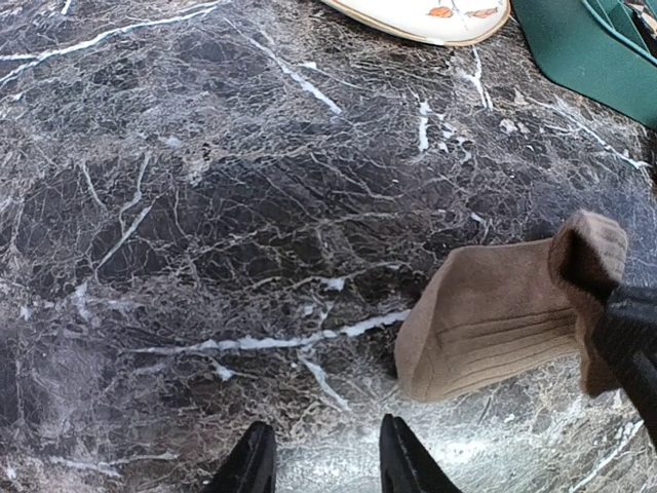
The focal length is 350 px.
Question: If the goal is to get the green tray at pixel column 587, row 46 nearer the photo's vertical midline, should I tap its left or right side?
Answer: Right.

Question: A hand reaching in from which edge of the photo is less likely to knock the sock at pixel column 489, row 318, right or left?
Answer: Left.

